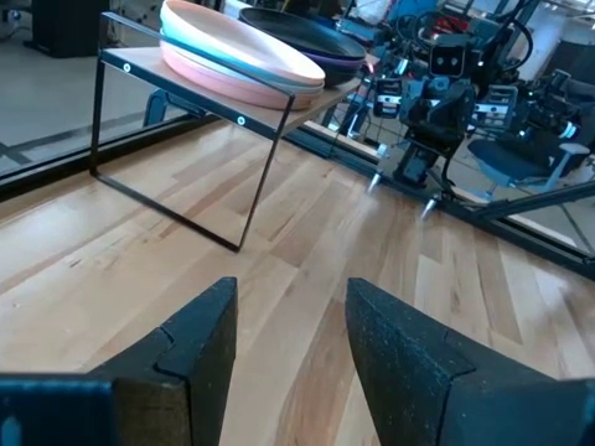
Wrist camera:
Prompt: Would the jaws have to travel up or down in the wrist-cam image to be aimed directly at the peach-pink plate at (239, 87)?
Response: Up.

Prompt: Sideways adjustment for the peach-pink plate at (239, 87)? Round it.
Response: 3 cm left.

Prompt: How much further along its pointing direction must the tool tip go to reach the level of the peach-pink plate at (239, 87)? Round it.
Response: 28 cm.

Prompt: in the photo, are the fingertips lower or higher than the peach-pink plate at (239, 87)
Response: Lower.

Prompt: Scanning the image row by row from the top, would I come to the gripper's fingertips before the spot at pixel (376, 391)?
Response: Yes.

